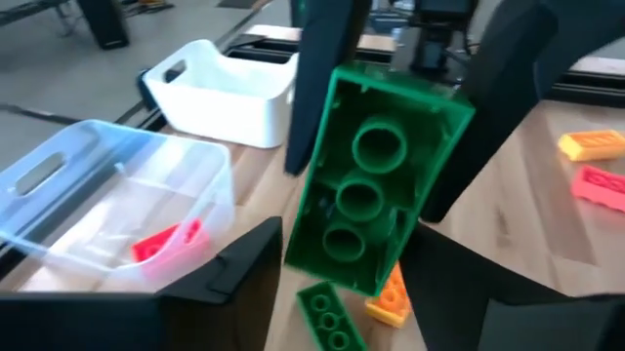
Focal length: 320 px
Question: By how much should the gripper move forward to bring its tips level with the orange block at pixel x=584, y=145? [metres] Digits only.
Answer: 0.279

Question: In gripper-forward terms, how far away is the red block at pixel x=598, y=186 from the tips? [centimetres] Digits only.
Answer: 21.8

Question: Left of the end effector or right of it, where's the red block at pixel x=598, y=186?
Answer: right

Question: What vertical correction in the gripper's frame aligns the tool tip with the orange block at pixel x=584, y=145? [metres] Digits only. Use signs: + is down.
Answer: 0.038

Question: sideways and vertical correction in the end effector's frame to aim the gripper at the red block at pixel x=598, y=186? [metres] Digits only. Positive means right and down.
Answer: [0.294, 0.068]

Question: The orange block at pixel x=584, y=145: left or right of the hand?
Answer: right

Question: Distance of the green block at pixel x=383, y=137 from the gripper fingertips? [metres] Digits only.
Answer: 0.041

